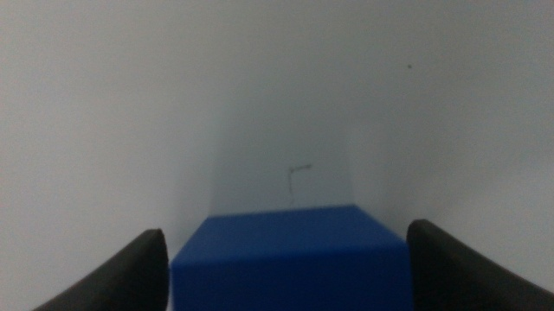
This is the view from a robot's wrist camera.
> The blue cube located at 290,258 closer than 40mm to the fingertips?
Yes.
